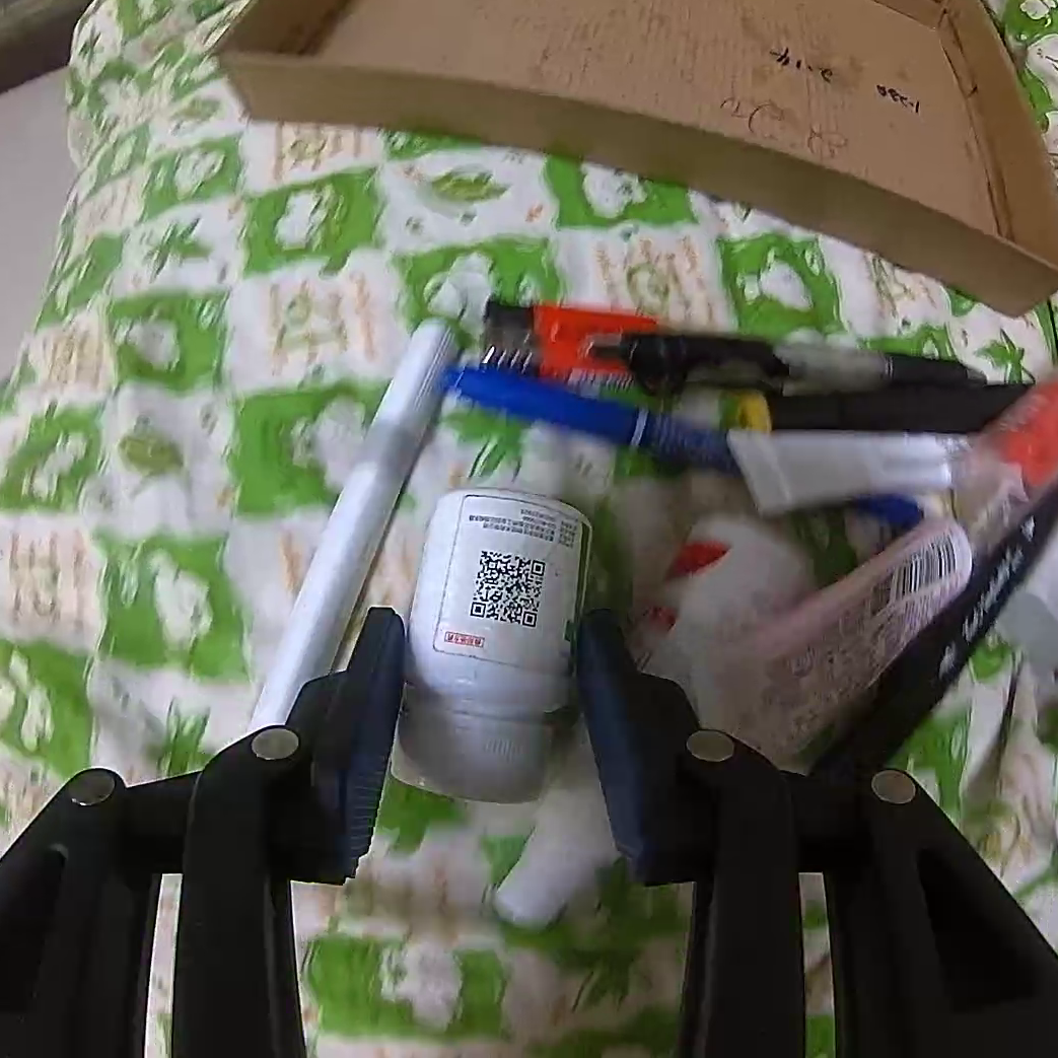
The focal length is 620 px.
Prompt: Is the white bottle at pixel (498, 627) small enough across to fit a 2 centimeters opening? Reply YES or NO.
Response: NO.

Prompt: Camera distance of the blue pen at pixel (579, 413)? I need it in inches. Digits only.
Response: 5.8

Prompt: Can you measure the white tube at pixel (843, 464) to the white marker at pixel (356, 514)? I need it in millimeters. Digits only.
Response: 123

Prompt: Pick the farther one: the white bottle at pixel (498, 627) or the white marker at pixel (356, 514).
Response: white marker

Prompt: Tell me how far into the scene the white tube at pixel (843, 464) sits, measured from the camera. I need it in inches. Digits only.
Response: 5.6

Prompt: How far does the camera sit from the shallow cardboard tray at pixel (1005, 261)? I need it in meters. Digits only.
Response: 0.142

